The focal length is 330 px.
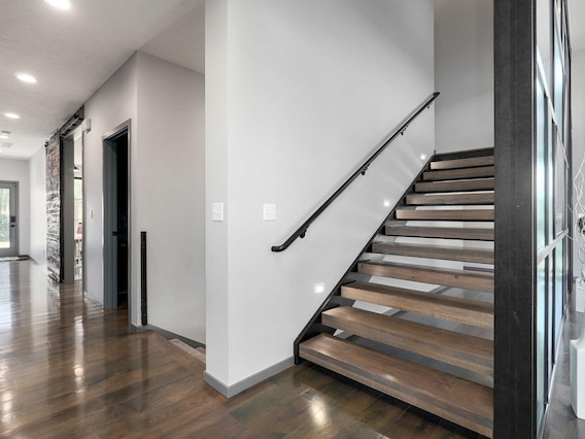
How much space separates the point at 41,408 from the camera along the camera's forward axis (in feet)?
6.58

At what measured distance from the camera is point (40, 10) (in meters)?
2.68

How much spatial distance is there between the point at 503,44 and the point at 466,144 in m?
4.92

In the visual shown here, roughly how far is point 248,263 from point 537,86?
72.7 inches

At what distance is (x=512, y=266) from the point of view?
4.63ft

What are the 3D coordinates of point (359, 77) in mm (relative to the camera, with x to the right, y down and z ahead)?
(677, -1421, 3284)

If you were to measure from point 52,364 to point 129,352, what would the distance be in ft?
1.83

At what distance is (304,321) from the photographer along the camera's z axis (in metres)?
2.68

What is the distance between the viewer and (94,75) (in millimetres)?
3981

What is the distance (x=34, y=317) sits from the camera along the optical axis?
381 cm

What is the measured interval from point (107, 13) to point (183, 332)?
10.6 ft

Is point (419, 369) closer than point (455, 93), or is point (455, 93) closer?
point (419, 369)

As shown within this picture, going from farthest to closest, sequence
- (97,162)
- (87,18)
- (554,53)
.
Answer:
(97,162), (87,18), (554,53)

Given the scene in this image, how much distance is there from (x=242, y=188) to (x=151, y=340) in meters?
1.95

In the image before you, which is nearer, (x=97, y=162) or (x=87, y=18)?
(x=87, y=18)

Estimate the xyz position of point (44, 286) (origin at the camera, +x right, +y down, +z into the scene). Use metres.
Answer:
(-4.23, 1.15, 5.55)

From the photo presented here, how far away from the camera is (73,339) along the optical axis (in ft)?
10.4

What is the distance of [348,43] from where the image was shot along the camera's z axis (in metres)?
3.13

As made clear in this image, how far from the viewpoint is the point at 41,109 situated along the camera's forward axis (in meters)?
5.20

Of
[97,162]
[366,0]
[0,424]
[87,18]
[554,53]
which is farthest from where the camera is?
[97,162]

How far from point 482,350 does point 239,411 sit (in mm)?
1537

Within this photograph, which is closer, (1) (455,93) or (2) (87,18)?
(2) (87,18)

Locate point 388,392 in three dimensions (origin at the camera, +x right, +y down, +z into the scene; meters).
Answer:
(0.60, 1.07, 2.03)
